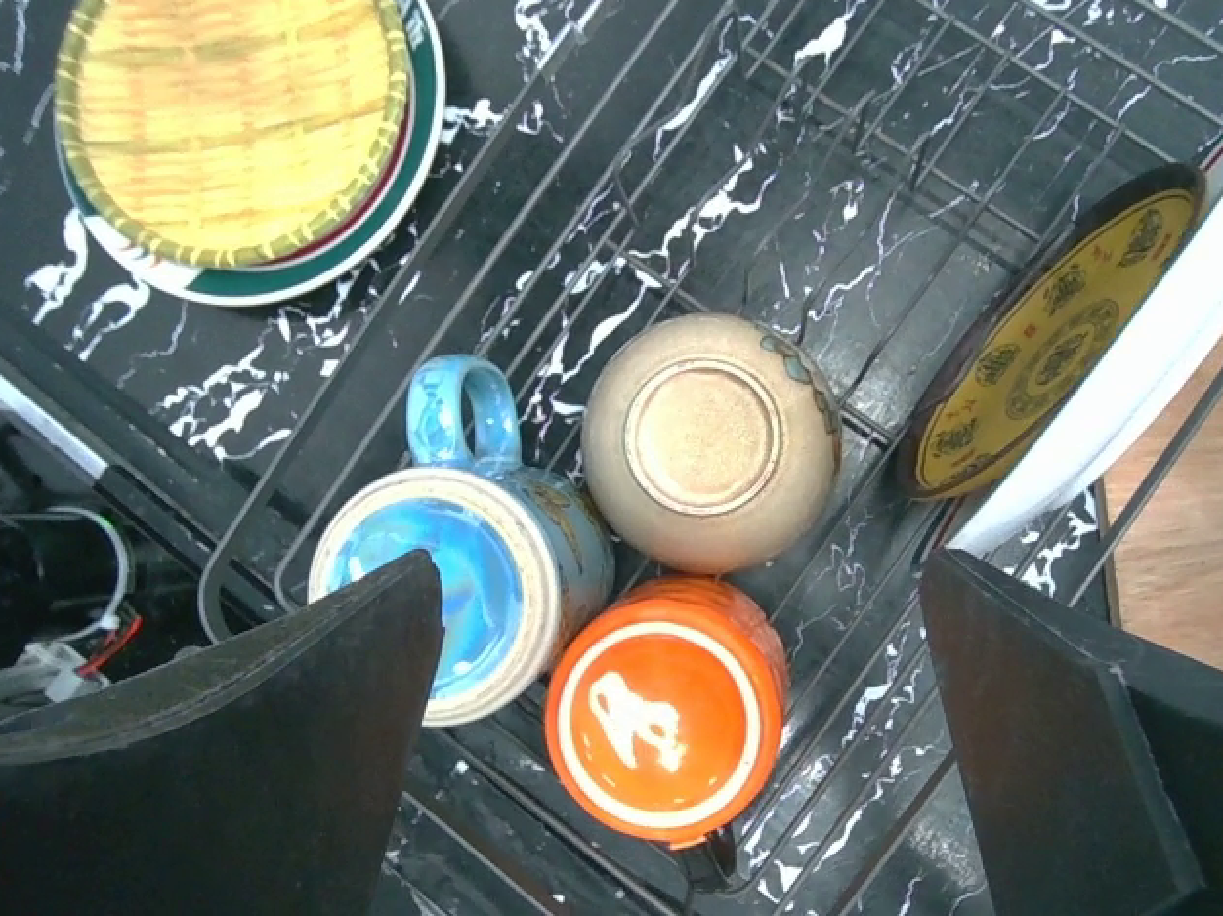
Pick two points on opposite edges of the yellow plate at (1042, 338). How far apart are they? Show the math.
True size ~ 15.5 cm
Edges: (911, 495), (1179, 165)
Apparent size = sqrt((1179 - 911)**2 + (495 - 165)**2) = 425 px
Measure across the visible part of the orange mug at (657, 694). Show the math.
True size ~ 8.0 cm
Edges: (589, 625), (757, 794)
Apparent size = sqrt((757 - 589)**2 + (794 - 625)**2) = 238 px
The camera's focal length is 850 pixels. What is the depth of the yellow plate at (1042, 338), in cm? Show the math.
Distance from the camera = focal length * true size / apparent size = 850 * 15.5 / 425 = 31.0 cm
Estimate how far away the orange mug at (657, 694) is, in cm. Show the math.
Distance from the camera = focal length * true size / apparent size = 850 * 8.0 / 238 = 28.6 cm
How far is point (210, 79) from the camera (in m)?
0.417
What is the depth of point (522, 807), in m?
0.406
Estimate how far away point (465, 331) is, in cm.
41.7
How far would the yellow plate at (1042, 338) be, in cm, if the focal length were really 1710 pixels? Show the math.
Distance from the camera = focal length * true size / apparent size = 1710 * 15.5 / 425 = 62.4 cm
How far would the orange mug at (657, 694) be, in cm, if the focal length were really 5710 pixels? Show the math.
Distance from the camera = focal length * true size / apparent size = 5710 * 8.0 / 238 = 191.9 cm
